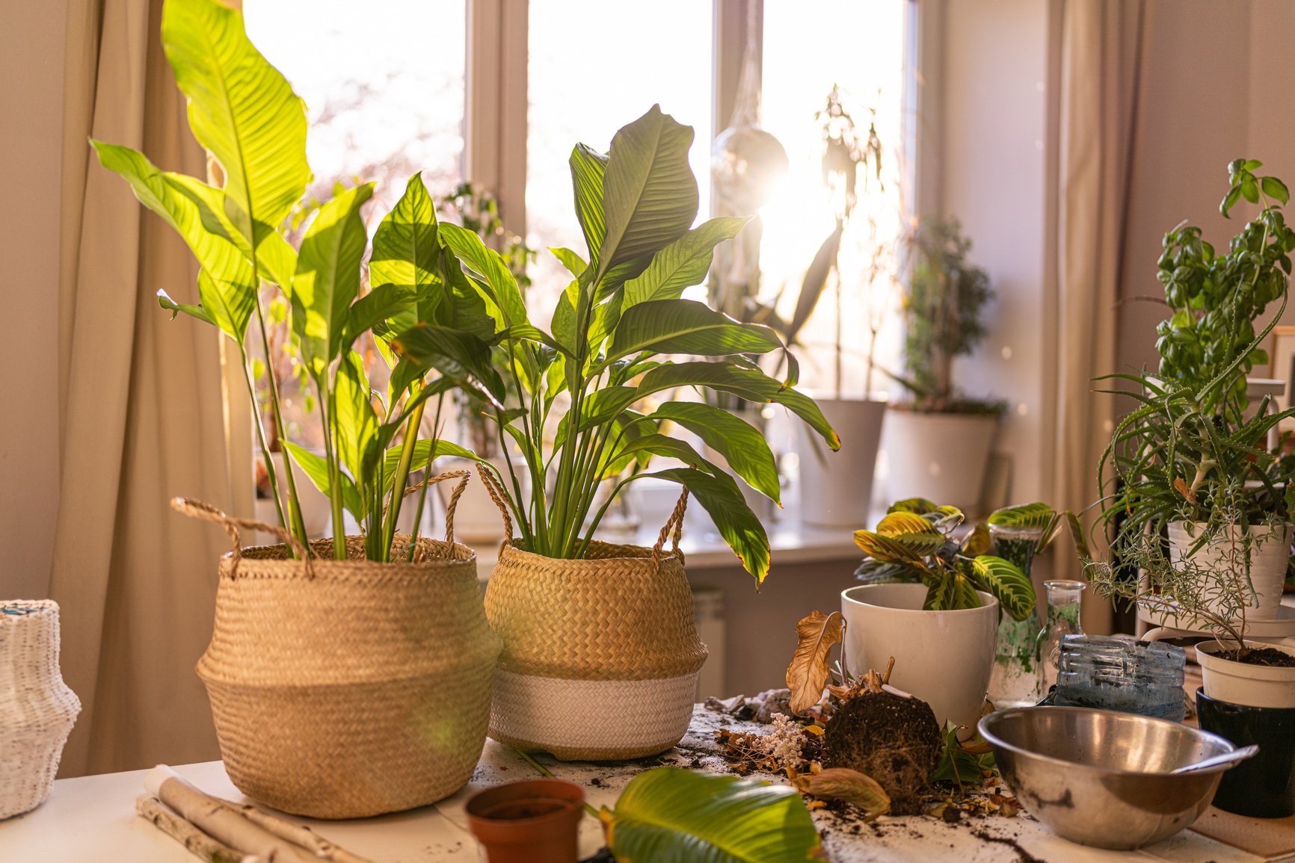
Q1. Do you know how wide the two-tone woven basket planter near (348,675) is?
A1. Around 0.24 m.

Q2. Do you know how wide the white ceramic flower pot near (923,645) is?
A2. Around 0.16 m.

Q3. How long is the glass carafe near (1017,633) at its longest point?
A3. Around 0.20 m.

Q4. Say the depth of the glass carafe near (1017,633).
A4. Around 1.59 m.

